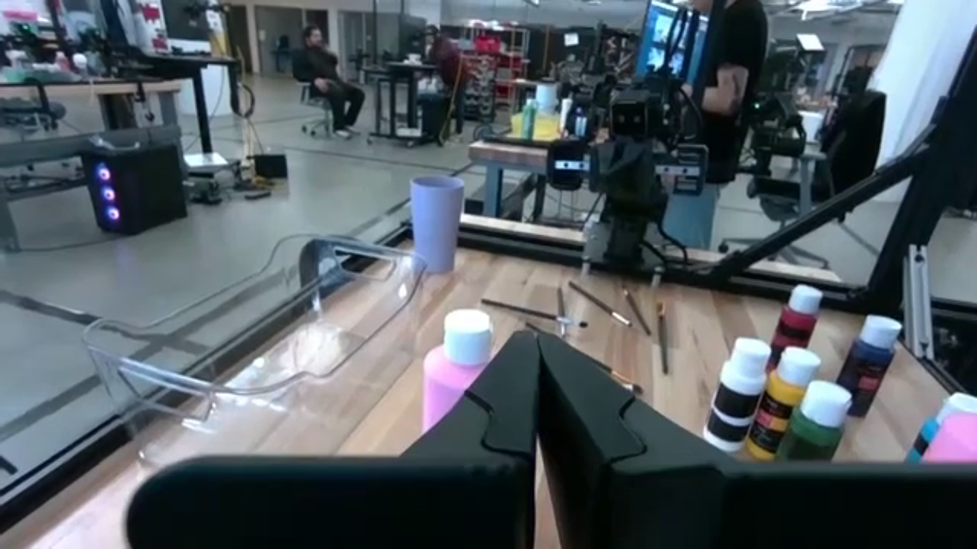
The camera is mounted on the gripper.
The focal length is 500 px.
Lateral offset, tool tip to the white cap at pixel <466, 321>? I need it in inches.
left 1.0 inches
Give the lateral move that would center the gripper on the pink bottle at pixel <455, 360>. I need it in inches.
left 1.2 inches
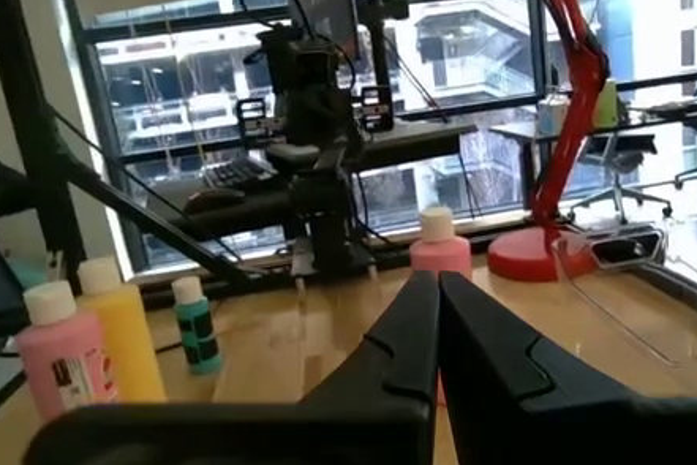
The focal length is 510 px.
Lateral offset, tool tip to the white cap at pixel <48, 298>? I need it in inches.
left 9.6 inches
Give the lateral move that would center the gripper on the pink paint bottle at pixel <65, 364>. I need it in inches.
left 9.2 inches
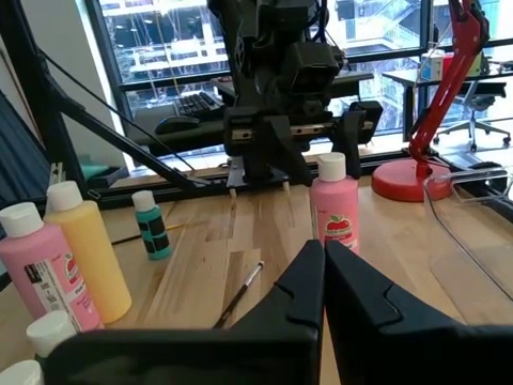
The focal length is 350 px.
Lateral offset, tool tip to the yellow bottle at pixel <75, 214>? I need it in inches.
left 9.1 inches
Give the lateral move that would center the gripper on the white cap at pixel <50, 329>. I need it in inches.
left 7.4 inches
